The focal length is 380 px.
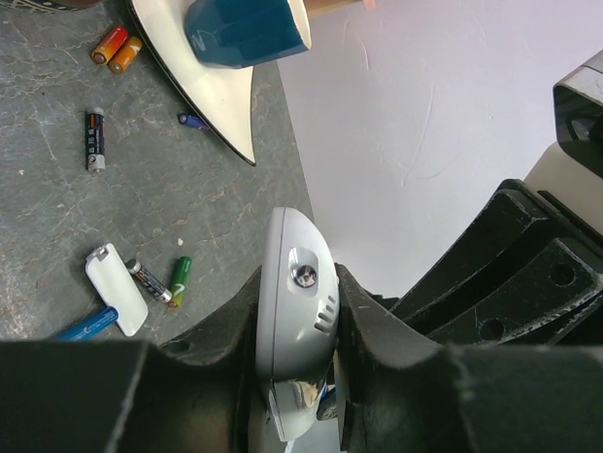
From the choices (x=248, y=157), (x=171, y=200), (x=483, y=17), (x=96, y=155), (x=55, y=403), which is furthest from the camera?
(x=483, y=17)

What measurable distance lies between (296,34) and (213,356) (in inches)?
13.88

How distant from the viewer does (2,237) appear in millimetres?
184

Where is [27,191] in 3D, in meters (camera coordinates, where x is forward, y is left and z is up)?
(0.200, 0.143, 0.019)

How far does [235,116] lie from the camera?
44.6cm

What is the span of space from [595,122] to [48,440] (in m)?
0.167

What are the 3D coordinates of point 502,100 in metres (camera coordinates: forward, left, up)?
(0.681, -0.366, 0.229)

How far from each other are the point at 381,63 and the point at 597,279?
2.203ft

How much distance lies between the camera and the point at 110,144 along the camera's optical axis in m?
0.264

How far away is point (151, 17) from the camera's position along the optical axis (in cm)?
31.4

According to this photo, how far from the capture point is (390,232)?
781mm

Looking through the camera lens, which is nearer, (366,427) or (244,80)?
(366,427)

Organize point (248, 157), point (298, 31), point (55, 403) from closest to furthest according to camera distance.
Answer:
point (55, 403)
point (298, 31)
point (248, 157)

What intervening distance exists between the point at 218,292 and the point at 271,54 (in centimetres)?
24.0

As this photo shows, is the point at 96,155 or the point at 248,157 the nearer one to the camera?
the point at 96,155

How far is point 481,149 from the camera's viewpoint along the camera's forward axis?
70.8 cm

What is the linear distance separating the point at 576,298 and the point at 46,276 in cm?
24.1

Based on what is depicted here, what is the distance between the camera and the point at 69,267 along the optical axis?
21.5 cm

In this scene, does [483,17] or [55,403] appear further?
[483,17]

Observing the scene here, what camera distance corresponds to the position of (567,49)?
0.641 metres

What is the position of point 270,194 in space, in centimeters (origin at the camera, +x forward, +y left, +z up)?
(55.3, 4.5, 4.6)

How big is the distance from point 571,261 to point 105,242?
0.247 meters

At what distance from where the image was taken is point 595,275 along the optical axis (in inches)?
4.93
